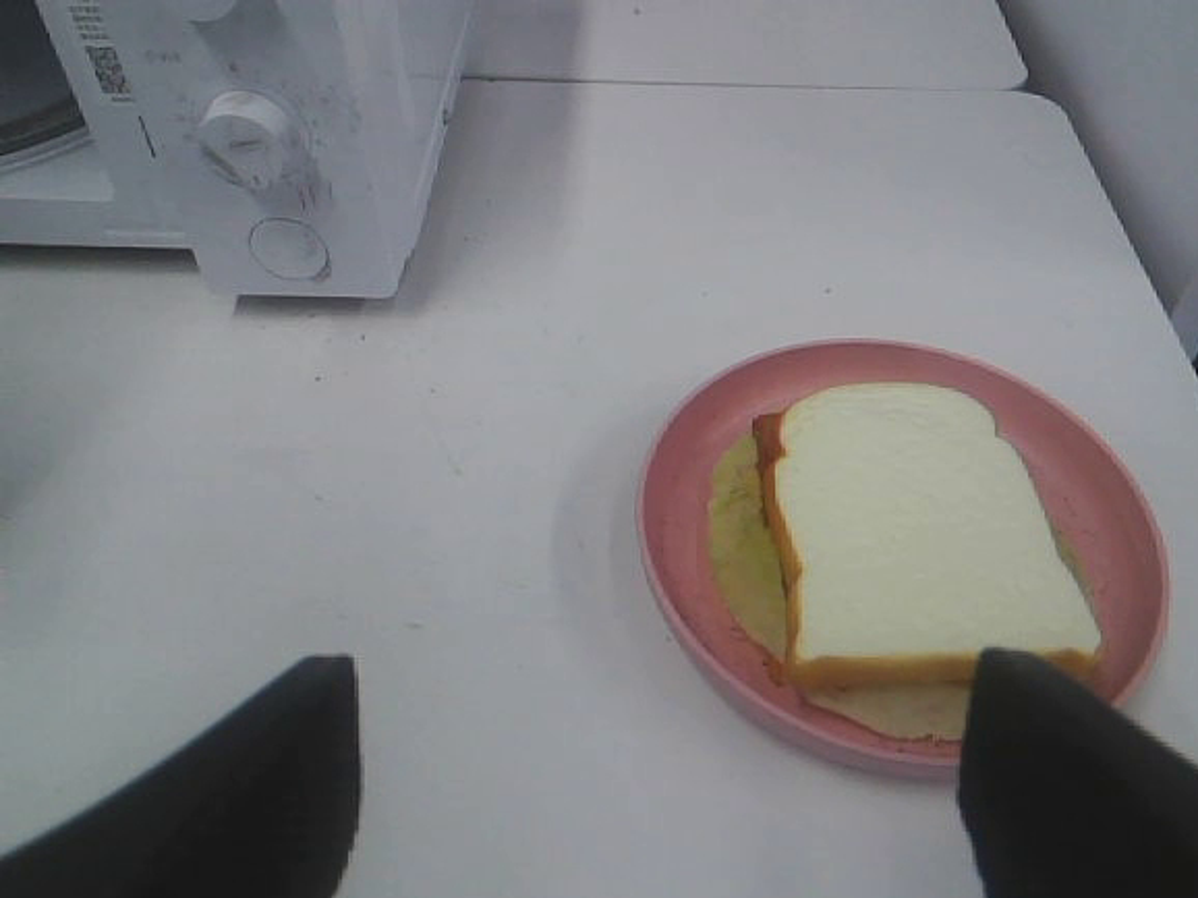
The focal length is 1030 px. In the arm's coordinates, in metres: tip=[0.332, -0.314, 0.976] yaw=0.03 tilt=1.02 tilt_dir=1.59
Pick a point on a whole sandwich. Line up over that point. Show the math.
Whole sandwich: pixel (923, 538)
Where the gripper would land: below the image
Offset right in the image ≈ 0.108 m
Offset up in the image ≈ 0.163 m
Image right, in the arm's axes = (cos(yaw), sin(yaw)) = (cos(0.03), sin(0.03)) = (1.000, 0.030)
Image up, in the arm's axes = (-sin(yaw), cos(yaw)) = (-0.030, 1.000)
Move = offset right · image right + offset up · image up = 0.108 · (1.000, 0.030) + 0.163 · (-0.030, 1.000) = (0.103, 0.166) m
Target = tip + move = (0.332, -0.314) + (0.103, 0.166) = (0.435, -0.148) m
Distance to move = √(0.103² + 0.166²) = 0.195 m
Already lined up (within 0.02 m)? 0.195 ≥ 0.02, so no
